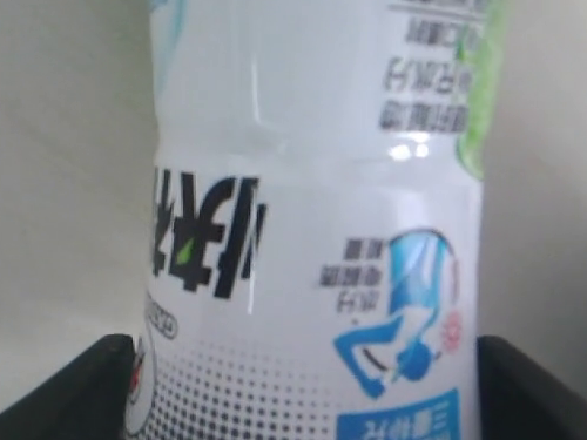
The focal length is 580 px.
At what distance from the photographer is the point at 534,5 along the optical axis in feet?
0.542

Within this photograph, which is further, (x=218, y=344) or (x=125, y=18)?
(x=125, y=18)

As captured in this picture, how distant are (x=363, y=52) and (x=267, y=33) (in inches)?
0.50

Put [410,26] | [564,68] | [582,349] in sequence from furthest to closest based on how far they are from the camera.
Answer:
[582,349] > [564,68] > [410,26]

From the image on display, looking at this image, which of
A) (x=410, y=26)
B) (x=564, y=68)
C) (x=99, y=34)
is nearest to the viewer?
(x=410, y=26)

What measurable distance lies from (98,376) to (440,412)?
5.6 centimetres

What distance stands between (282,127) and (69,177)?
0.075 meters

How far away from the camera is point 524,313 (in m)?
0.196

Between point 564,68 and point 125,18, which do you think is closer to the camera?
point 125,18

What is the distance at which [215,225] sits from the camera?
80 millimetres

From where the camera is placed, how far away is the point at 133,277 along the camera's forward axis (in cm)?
14.4

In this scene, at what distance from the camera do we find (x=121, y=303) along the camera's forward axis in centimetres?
14.5

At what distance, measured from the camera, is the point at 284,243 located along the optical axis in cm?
7.7

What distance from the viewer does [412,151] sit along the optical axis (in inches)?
3.15

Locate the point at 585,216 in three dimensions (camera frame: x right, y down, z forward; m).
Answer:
(0.097, -0.001, 0.194)

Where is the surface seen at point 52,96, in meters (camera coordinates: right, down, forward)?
(-0.052, -0.027, 0.127)

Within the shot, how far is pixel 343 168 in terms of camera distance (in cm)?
7.7

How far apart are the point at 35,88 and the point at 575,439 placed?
0.392 ft

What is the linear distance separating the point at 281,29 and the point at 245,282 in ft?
0.110

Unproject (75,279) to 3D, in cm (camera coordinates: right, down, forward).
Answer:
(-5.2, 1.4, 13.9)

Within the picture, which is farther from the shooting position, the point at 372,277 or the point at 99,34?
the point at 99,34

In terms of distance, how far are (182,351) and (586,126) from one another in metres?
0.156

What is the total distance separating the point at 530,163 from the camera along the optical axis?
18.0 centimetres
